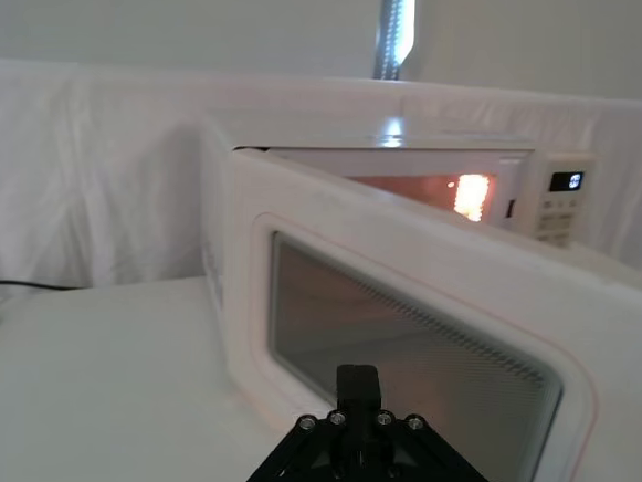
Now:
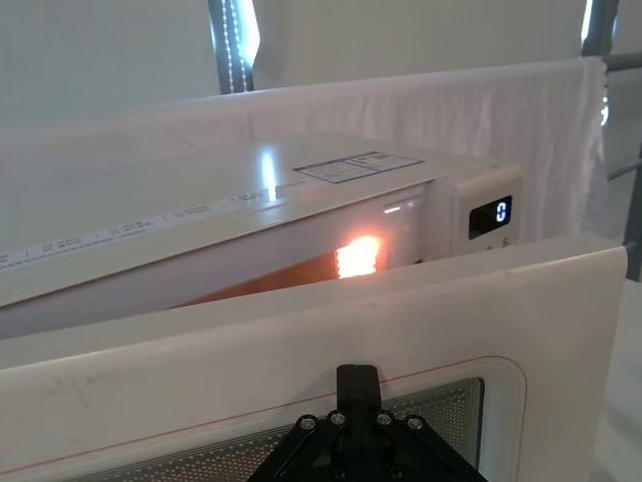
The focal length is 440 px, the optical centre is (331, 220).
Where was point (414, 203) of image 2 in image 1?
[519, 162]
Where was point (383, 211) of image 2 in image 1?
[499, 160]
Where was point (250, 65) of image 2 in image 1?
[399, 63]
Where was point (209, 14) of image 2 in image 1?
[378, 19]
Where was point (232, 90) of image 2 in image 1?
[383, 78]
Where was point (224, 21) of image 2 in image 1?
[389, 26]
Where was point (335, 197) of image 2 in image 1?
[472, 145]
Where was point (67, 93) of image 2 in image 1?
[271, 60]
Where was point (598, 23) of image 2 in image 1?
out of view
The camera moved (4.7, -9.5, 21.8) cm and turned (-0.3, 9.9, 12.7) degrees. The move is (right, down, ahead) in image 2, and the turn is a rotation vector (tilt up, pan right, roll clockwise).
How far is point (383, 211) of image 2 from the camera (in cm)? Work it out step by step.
In image 1: (499, 160)
Lens distortion: small
Without the rotation = (499, 160) rotated by (0.3, -9.9, -12.7) degrees = (401, 135)
Parallax in y = 135 - 211 = -76 px
Pixels from centre = 135 - 220 = -85 px
Depth = (focal length * move down - pixels from centre * move ahead) / parallax = (440 * (-9.5) - (-85) * 21.8) / (-76) = (-4180 - (-1853)) / (-76) = -2327 / (-76) = 30.6 cm
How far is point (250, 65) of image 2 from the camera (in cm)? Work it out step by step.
In image 1: (399, 63)
Lens distortion: small
Without the rotation = (399, 63) rotated by (0.3, -9.9, -12.7) degrees = (287, 58)
Parallax in x = 287 - 250 = 37 px
Pixels from centre = 287 - 331 = -44 px
Depth = (focal length * move right - pixels from centre * move ahead) / parallax = (440 * 4.7 - (-44) * 21.8) / 37 = (2068 - (-959.2)) / 37 = 3027.2 / 37 = 81.8 cm
